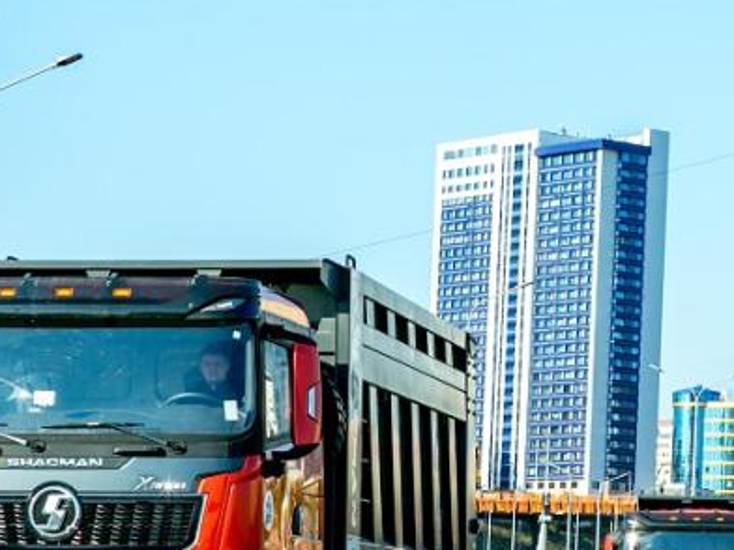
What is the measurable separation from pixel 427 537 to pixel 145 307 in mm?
5404

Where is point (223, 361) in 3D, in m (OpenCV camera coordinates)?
(-0.87, 0.53, 15.90)

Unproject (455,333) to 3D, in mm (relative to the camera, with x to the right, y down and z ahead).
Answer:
(753, 500, 22247)

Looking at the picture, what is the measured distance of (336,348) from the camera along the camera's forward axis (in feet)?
59.2

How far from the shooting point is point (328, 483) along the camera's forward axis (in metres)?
17.7

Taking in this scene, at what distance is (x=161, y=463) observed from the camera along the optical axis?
15.6 meters

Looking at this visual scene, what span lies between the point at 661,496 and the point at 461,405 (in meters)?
15.1

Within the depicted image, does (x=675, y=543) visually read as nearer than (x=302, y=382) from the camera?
No

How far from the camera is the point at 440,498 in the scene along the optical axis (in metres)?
21.5

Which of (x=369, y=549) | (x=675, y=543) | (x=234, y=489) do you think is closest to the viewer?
(x=234, y=489)

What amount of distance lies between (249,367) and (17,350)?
144 cm

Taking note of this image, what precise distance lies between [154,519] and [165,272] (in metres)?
2.52

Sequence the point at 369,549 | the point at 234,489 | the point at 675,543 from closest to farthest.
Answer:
the point at 234,489
the point at 369,549
the point at 675,543

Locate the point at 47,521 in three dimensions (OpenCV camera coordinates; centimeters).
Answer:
(-191, 147, 1568)

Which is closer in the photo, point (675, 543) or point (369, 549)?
point (369, 549)

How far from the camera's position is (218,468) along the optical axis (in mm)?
15577

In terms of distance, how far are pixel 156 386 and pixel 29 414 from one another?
787 millimetres

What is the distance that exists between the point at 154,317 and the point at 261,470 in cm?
119

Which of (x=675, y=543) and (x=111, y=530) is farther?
(x=675, y=543)

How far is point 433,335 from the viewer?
21.3 m

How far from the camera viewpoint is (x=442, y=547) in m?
21.6

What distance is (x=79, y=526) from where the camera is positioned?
15666mm

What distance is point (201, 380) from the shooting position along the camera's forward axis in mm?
15862
